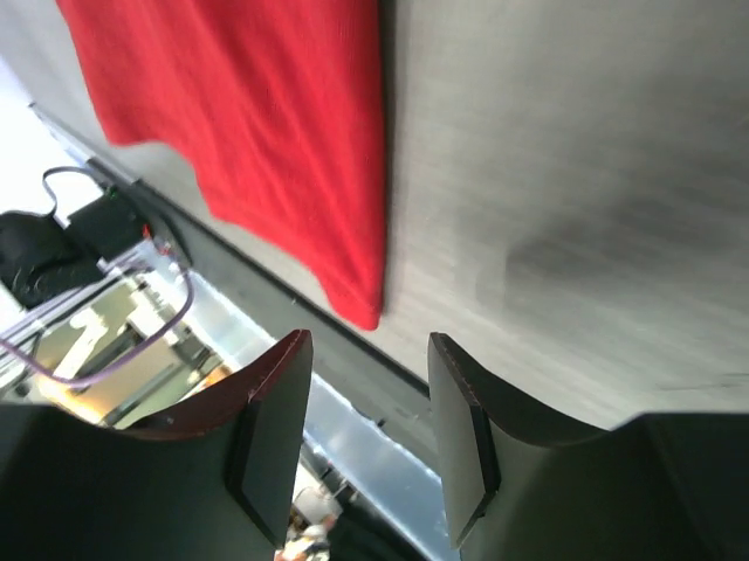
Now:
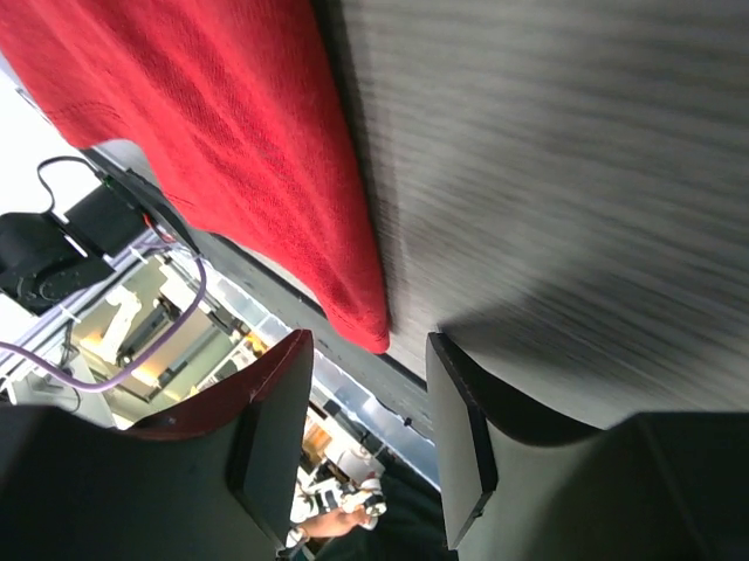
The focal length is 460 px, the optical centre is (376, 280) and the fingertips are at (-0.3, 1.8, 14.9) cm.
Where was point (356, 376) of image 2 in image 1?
[334, 383]
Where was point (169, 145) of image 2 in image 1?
[220, 137]
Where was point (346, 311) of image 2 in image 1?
[350, 282]
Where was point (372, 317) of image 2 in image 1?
[372, 285]
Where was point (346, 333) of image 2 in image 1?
[344, 311]
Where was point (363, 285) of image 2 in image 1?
[371, 255]
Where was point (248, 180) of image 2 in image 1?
[289, 164]
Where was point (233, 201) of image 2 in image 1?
[268, 186]
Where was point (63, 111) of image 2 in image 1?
[114, 112]
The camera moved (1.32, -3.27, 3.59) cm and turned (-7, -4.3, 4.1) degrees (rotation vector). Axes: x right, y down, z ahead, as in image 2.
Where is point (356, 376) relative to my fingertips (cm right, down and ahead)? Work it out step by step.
Match in image 1: (334, 383)
Lens distortion: small
Without the rotation = (334, 383) rotated by (7, 4.3, -4.1) degrees = (374, 326)
Disparity in y = 326 - 376 = -50 px
Pixels from centre = 326 - 280 = 46 px
Depth = (focal length · move down - pixels from centre · move ahead) / disparity = (460 · (-3.27) - 46 · 3.59) / (-50) = (-1504.2 - 165.14) / (-50) = -1669.34 / (-50) = 33.4 cm
Right of the camera = (x - centre x) · depth / focal length = (356 - 376) · 33.4 / 460 = -1.5 cm
Down from the camera = (y - centre y) · depth / focal length = (376 - 280) · 33.4 / 460 = 7.0 cm
From the fingertips = (right, down, depth) - fingertips = (-1.5, 7.0, 33.4) - (-0.3, 1.8, 14.9) = (-1.2, 5.2, 18.5) cm
Between the fingers? no
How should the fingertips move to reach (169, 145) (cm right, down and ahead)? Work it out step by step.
Match in image 1: (220, 137)
Lens distortion: small
Without the rotation = (220, 137) rotated by (7, 4.3, -4.1) degrees = (240, 88)
Disparity in x = 240 - 169 = 71 px
Pixels from centre = 240 - 376 = -136 px
Depth = (focal length · move right - pixels from centre · move ahead) / disparity = (460 · 1.32 - (-136) · 3.59) / 71 = (607.2 - (-488.24)) / 71 = 1095.44 / 71 = 15.4 cm
Right of the camera = (x - centre x) · depth / focal length = (169 - 376) · 15.4 / 460 = -6.9 cm
Down from the camera = (y - centre y) · depth / focal length = (145 - 280) · 15.4 / 460 = -4.5 cm
From the fingertips = (right, down, depth) - fingertips = (-6.9, -4.5, 15.4) - (-0.3, 1.8, 14.9) = (-6.6, -6.3, 0.5) cm
Between the fingers? no
